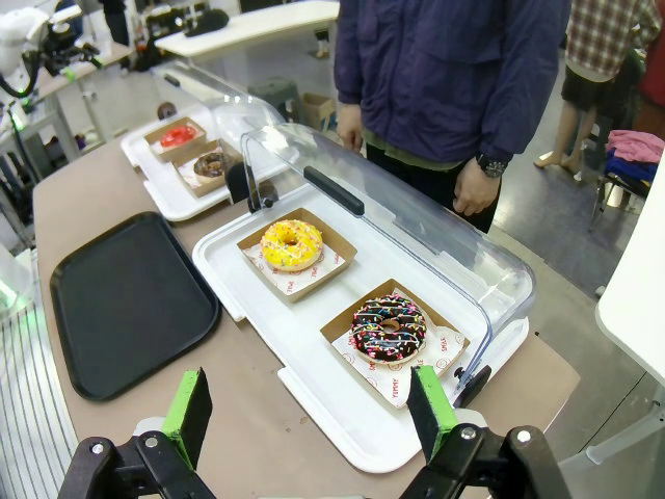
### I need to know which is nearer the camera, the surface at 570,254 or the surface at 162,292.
the surface at 162,292

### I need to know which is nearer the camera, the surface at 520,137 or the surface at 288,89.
the surface at 520,137

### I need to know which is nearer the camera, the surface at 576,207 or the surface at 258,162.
the surface at 258,162

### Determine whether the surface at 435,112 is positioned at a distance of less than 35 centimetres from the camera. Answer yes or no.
no

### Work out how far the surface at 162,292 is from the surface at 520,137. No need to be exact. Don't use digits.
sixty-two centimetres

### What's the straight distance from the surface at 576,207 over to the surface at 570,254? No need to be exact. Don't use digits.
thirty-six centimetres

